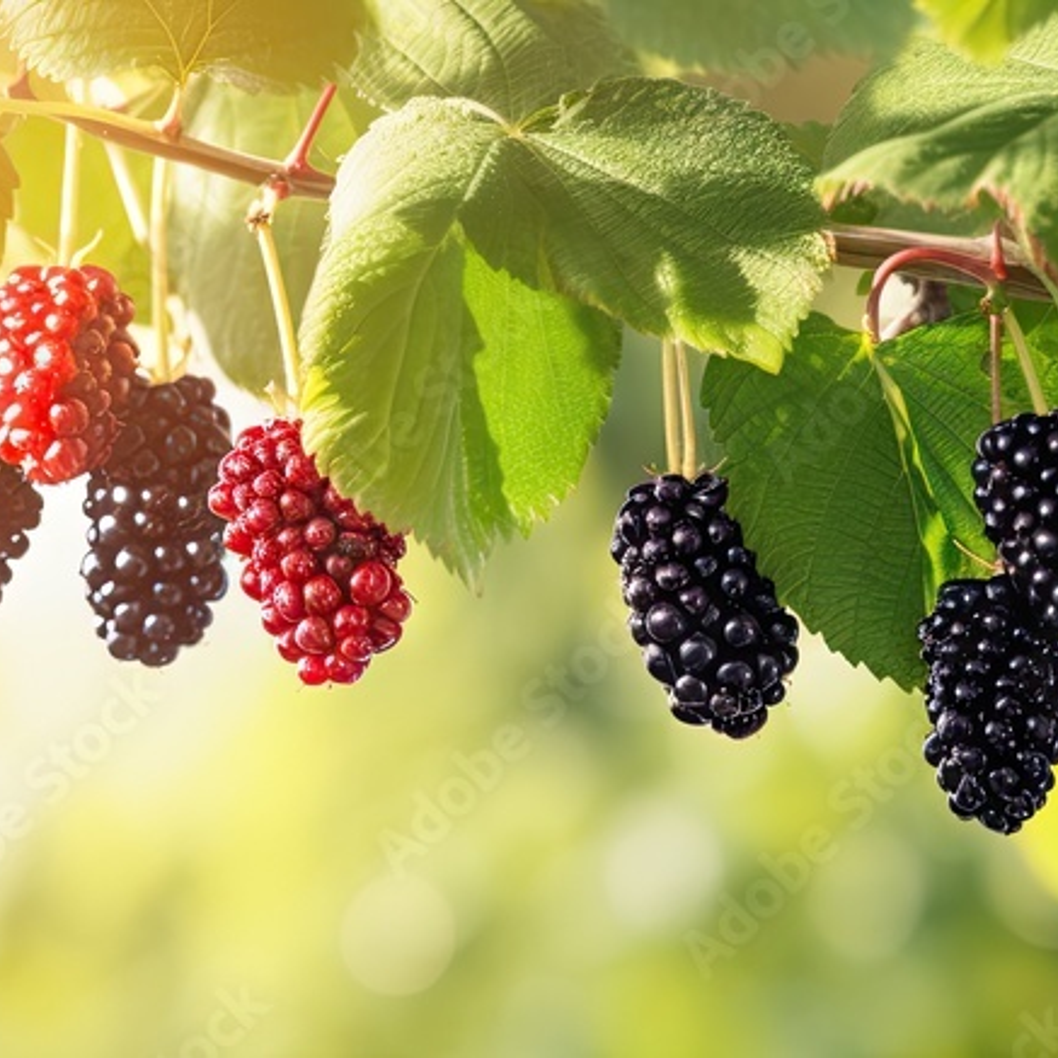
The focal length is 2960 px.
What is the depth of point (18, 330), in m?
0.296
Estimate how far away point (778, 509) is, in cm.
27.3
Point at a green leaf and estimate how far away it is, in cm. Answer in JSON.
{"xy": [555, 236], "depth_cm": 25.3}
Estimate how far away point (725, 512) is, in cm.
27.5
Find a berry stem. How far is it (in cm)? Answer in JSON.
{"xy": [161, 272], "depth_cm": 30.3}
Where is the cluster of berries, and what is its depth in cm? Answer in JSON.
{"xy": [127, 495], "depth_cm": 31.2}
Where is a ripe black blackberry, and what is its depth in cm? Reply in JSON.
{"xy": [158, 524], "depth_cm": 31.2}
